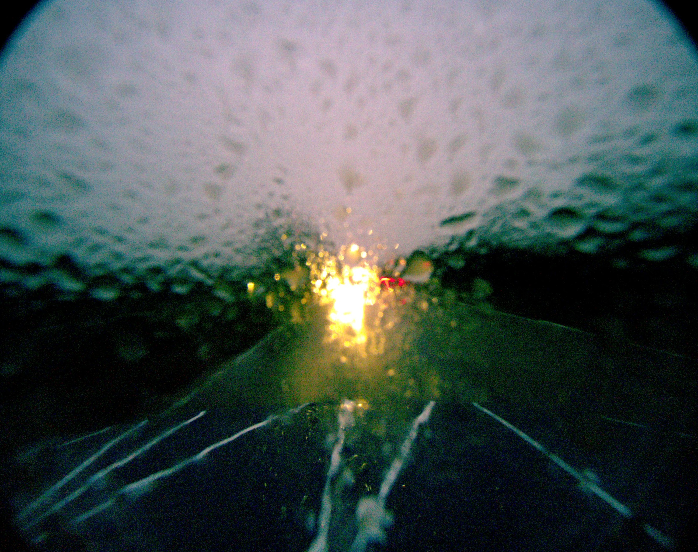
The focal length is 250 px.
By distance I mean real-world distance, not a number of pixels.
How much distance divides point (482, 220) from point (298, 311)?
1661 cm

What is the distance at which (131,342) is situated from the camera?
652 cm

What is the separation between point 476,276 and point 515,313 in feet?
37.0

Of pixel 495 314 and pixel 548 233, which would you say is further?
pixel 548 233

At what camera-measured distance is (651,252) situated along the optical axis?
8554mm

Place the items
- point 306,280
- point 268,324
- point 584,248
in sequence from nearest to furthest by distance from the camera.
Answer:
point 268,324 < point 584,248 < point 306,280

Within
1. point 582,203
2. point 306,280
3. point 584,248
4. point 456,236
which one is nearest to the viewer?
point 584,248

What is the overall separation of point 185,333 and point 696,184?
765 inches

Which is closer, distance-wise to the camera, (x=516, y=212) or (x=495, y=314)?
(x=495, y=314)

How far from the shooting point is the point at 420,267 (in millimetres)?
37822

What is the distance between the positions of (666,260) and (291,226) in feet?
81.1

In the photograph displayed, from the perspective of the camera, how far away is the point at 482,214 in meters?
23.3

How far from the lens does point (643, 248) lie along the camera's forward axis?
8.59 m

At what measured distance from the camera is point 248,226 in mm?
18327

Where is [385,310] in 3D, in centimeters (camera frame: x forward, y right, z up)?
(1131, 163, -146)

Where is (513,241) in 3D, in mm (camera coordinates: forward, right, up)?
(19803, 13163, 3042)

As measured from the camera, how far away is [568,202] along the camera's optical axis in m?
12.2

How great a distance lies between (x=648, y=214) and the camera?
30.1ft

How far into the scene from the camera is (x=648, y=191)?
916 centimetres

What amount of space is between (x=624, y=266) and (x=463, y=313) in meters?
5.77

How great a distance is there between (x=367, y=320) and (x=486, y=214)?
15.9 metres

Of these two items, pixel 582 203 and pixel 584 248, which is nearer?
pixel 584 248

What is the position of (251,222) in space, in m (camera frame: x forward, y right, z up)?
(18.51, -7.44, 4.22)
